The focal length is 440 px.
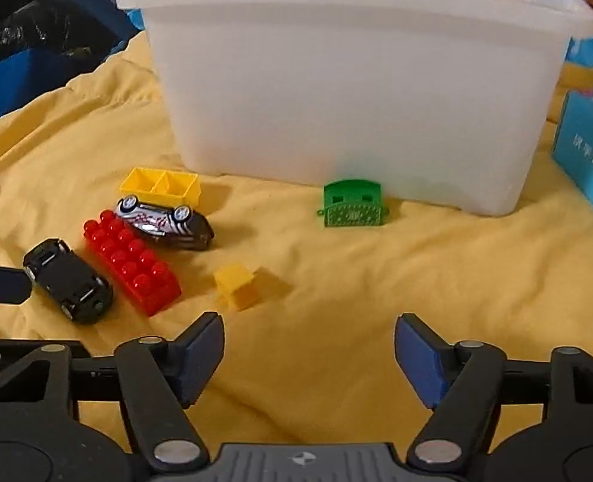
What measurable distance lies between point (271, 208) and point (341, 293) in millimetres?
80

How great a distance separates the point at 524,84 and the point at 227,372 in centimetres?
20.6

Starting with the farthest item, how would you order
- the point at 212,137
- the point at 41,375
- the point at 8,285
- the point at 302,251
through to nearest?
the point at 212,137, the point at 302,251, the point at 8,285, the point at 41,375

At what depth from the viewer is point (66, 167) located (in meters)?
0.325

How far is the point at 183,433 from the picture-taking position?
0.063m

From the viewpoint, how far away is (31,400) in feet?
0.236

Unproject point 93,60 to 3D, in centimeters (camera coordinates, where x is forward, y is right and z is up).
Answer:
(86.9, -46.1, 40.0)

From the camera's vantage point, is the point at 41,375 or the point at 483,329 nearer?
the point at 41,375

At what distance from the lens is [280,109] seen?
258 millimetres

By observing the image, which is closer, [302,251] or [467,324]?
[467,324]

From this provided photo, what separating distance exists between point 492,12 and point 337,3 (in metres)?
0.073

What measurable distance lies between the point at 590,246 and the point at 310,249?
0.178 meters

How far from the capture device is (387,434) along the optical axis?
17.4cm

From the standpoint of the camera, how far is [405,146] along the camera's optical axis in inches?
9.85

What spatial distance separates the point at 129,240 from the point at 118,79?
0.247 m

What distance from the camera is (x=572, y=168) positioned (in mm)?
291

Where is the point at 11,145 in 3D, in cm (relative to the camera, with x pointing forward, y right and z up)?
(35.3, -27.2, 8.7)

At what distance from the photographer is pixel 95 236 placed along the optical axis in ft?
0.799

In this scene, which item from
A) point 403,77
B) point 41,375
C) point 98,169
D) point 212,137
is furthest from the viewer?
point 98,169

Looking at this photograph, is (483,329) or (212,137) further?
(212,137)

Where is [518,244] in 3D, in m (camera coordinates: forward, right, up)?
(0.245, 0.134, -0.003)

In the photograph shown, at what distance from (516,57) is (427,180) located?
98 mm

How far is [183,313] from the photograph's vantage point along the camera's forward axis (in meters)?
0.229
